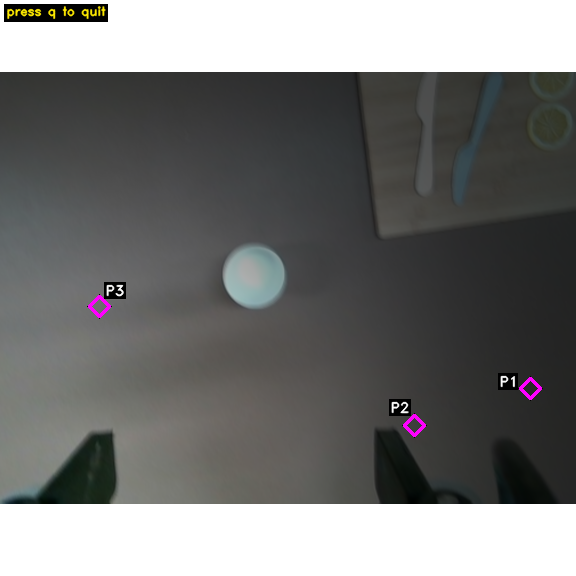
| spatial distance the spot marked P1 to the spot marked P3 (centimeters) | 63 |
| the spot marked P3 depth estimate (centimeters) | 62 |
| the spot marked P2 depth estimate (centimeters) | 66 |
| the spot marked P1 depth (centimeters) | 65 |
